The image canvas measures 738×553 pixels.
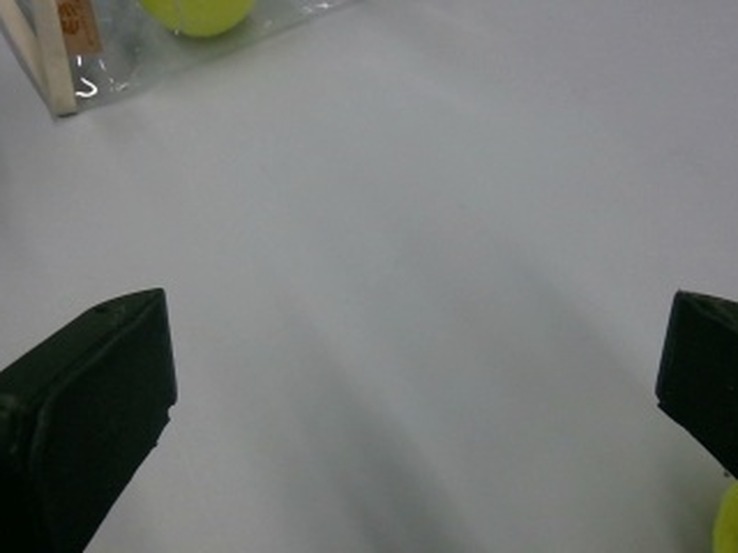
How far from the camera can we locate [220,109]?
0.25 meters

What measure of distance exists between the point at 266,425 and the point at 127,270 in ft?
0.29

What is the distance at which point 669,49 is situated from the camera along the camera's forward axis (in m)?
0.27

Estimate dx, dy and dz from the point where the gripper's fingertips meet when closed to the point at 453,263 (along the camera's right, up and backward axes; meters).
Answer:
(0.024, 0.011, -0.088)

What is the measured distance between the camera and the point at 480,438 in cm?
16.5

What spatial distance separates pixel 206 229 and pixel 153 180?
4.0 cm

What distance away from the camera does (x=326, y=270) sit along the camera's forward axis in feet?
0.66

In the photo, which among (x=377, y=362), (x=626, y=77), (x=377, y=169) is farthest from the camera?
(x=626, y=77)

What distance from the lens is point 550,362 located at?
7.01 inches

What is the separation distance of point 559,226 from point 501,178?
3.4 cm

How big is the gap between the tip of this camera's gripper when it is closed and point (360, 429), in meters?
0.07

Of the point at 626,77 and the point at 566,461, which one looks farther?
the point at 626,77

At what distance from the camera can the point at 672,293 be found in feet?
0.62

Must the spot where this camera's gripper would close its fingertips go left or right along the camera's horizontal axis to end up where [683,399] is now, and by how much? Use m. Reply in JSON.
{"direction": "right", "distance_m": 0.045}

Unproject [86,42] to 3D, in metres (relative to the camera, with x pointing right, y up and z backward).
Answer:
(-0.134, 0.111, -0.238)

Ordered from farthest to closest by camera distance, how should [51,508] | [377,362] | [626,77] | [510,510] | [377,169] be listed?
[626,77] → [377,169] → [377,362] → [510,510] → [51,508]

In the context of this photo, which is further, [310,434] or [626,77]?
[626,77]

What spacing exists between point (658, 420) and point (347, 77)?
8.21 inches

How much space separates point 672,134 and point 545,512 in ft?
0.60

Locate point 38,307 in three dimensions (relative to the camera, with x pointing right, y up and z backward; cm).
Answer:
(-12.9, -1.2, -19.5)

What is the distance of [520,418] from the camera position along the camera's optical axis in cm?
16.8

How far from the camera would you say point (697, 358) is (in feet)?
0.27

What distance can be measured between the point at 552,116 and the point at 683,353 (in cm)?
18.4

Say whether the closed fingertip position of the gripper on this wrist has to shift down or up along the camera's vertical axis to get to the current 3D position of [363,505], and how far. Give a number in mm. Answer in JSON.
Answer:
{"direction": "down", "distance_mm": 65}

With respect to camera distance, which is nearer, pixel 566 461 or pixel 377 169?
pixel 566 461

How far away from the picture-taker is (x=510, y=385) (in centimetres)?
17.4

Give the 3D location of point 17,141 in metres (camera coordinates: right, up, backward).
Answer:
(-0.170, 0.065, -0.242)
